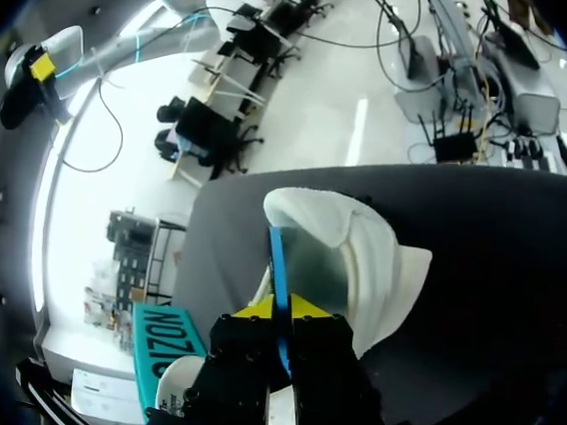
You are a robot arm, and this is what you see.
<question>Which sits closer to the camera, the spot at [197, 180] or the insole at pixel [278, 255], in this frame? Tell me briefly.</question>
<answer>The insole at pixel [278, 255], I think.</answer>
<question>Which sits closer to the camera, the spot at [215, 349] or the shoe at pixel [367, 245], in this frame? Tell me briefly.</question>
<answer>The spot at [215, 349], I think.</answer>
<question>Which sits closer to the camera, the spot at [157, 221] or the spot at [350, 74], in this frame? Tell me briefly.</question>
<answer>The spot at [350, 74], I think.</answer>
